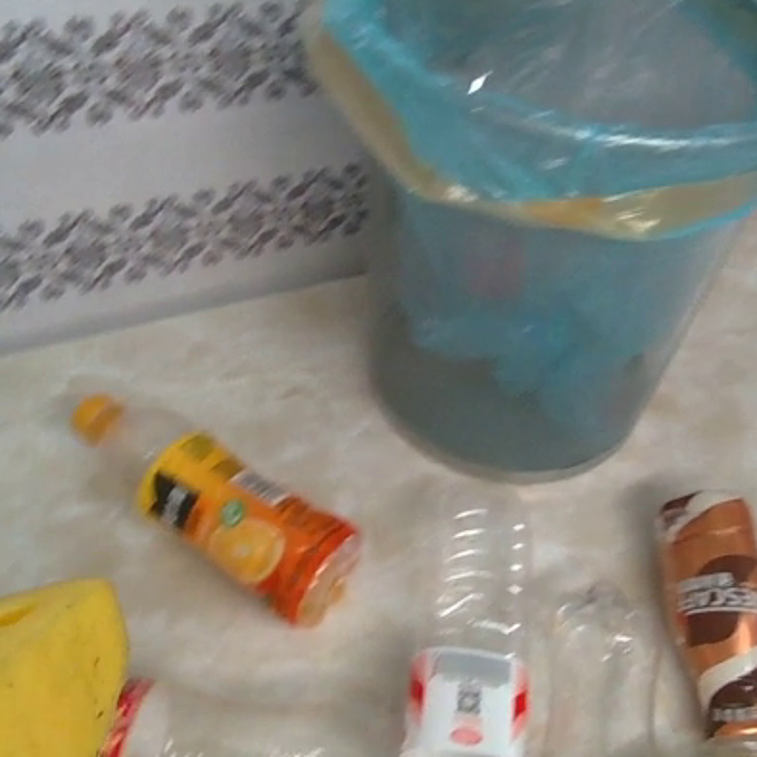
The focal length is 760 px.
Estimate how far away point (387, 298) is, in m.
0.477
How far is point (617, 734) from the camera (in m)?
0.414
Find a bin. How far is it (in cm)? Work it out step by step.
Location: (510, 310)
Edges: (305, 42), (704, 292)
Size in pixels = √((704 - 305)² + (292 - 42)²) = 471 px
True size ≈ 26.4 cm
Distance = focal length · true size / size in pixels = 760 · 26.4 / 471 = 42.6 cm
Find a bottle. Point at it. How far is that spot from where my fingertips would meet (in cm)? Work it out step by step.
Where the fingertips would meet: pixel (450, 622), depth ≈ 9.4 cm
Bottle: pixel (293, 552), depth ≈ 40.9 cm
Forward = object depth - fingertip depth = 40.9 - 9.4 = 31.5 cm
Right of the fingertips ≈ -8.3 cm
Down from the fingertips ≈ 7.7 cm
Distance = √(forward² + right² + down²) = √(31.5² + (-8.3)² + 7.7²) = 33.5 cm
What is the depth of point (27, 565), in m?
0.450
